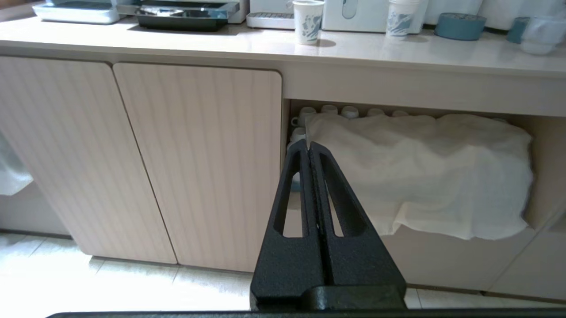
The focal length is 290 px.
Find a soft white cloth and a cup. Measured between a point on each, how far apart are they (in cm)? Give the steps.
Soft white cloth: pixel (439, 175), depth ~ 88.4 cm
Cup: pixel (303, 29), depth ~ 66.8 cm
Offset across the image ~ 55.8 cm
Depth offset = 88.4 - 66.8 = 21.6 cm
Straight-line distance = sqrt(offset across the image**2 + depth offset**2) = sqrt(55.8**2 + 21.6**2) = 59.8 cm
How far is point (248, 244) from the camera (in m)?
1.028
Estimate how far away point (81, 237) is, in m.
1.114
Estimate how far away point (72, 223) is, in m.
1.064
